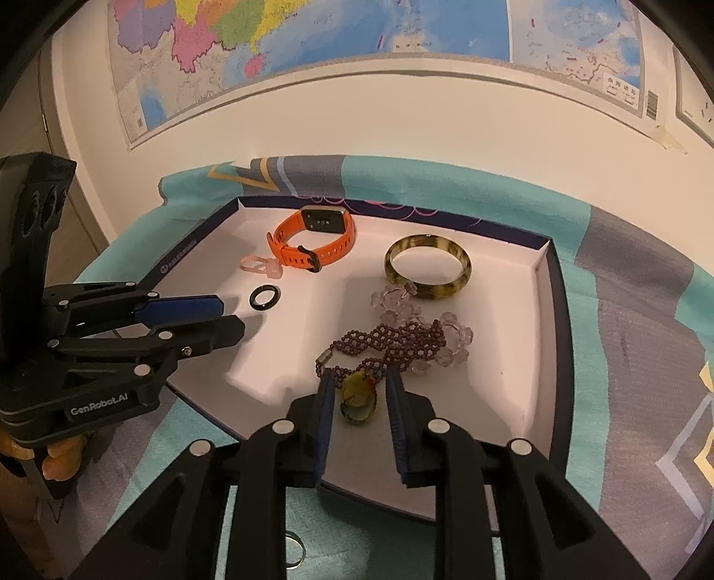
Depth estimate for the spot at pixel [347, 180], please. approximately 10.5 in
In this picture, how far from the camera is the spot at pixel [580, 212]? approximately 7.0 in
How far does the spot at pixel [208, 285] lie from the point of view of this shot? approximately 8.1 in
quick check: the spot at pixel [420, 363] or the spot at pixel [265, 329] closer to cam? the spot at pixel [420, 363]
